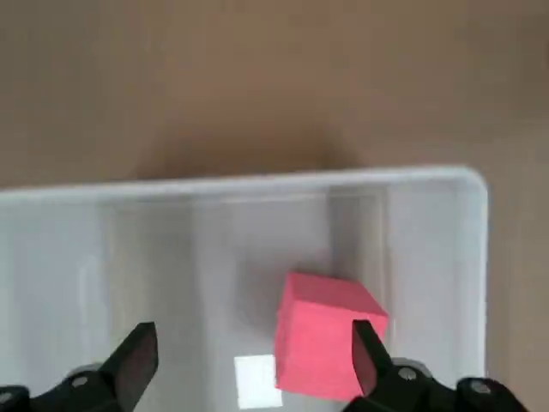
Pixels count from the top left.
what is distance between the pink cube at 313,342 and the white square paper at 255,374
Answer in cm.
roughly 9.6 centimetres

